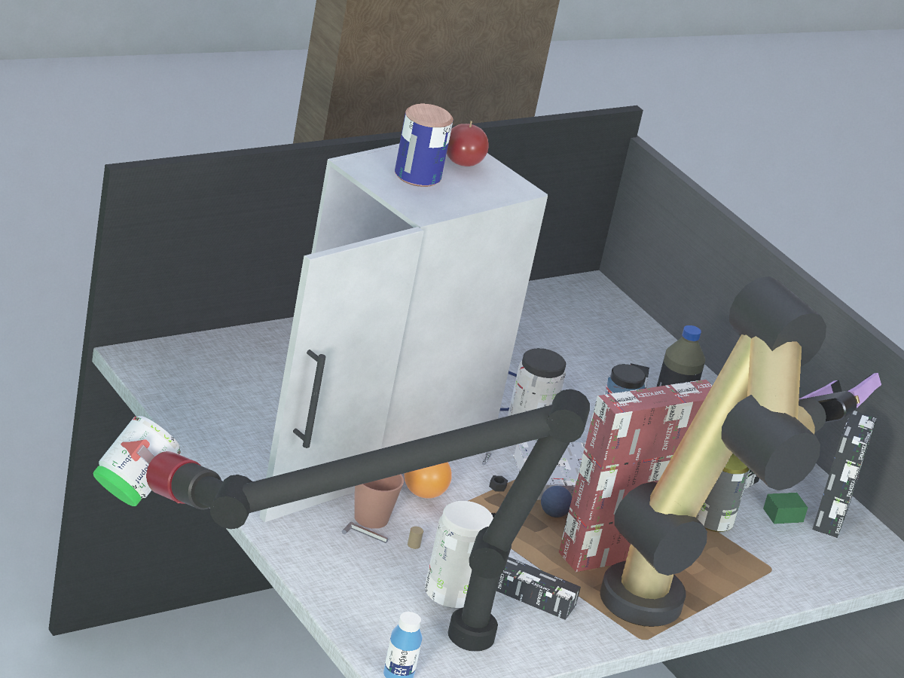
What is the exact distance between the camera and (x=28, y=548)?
184.61 inches

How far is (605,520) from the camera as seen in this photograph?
384.0 centimetres

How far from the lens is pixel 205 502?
3.48 m

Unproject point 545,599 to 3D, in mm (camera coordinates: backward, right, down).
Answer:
(-3761, 140, 392)

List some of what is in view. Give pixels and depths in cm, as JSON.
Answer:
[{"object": "box", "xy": [844, 473], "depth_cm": 403.0}, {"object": "block", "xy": [785, 508], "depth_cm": 408.0}]

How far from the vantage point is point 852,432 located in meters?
4.02

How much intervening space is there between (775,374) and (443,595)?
59.8 cm

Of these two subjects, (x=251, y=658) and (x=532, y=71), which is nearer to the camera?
(x=251, y=658)

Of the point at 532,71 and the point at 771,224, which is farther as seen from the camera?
the point at 771,224

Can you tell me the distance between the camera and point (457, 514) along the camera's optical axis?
145.23 inches

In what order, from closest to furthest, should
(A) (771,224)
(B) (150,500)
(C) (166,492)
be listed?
(C) (166,492) < (B) (150,500) < (A) (771,224)

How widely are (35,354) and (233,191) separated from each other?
4.101 ft

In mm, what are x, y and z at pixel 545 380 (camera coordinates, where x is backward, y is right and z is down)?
(-4094, 154, 69)

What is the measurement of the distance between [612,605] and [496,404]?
1.514 feet

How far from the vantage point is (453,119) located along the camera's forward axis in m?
4.98

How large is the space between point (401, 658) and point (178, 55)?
3.40m

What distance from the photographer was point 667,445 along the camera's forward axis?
381.8 cm

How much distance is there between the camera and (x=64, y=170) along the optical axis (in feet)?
19.63
